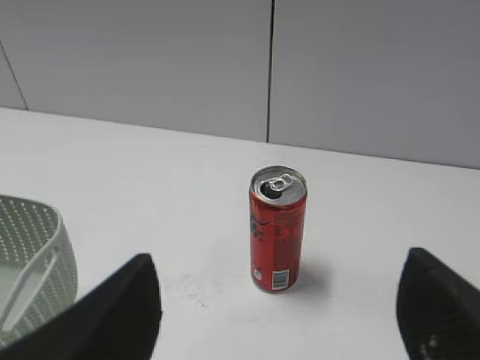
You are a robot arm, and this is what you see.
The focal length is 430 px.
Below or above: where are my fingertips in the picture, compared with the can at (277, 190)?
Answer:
Below
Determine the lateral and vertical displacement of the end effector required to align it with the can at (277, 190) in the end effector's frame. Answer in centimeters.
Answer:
0.1 centimeters right and 8.5 centimeters down
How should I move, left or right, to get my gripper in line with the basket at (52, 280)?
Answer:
Left
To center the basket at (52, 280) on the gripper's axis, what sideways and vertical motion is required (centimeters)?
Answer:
16.9 centimeters left and 11.9 centimeters down
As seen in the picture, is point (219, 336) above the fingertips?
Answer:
No
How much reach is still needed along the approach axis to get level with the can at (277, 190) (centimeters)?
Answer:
About 26.4 centimeters
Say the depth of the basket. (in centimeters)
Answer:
About 32.8 centimeters
